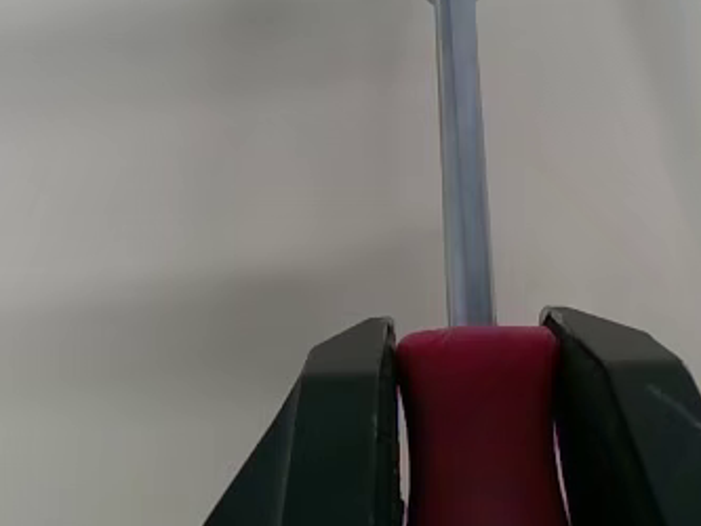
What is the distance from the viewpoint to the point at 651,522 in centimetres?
6.1

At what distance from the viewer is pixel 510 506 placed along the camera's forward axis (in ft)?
0.256

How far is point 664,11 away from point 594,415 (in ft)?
0.349

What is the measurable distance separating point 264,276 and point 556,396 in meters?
0.061

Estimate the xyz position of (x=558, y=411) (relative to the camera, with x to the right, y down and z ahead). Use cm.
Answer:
(2.2, 1.6, 8.6)

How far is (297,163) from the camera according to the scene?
0.141m

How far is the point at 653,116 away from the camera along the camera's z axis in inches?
5.64

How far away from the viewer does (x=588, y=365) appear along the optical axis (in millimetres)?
77

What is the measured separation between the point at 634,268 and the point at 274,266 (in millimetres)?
58

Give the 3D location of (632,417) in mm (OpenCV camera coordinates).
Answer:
(24, 13, 68)

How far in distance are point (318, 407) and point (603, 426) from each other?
0.083ft

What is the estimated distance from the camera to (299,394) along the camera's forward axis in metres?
0.076

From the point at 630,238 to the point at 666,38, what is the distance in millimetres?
43

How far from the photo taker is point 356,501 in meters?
0.064

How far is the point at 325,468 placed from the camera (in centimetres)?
6.7

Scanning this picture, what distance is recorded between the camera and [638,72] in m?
0.147

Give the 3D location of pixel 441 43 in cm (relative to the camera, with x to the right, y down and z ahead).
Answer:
(1.2, -2.9, 11.0)
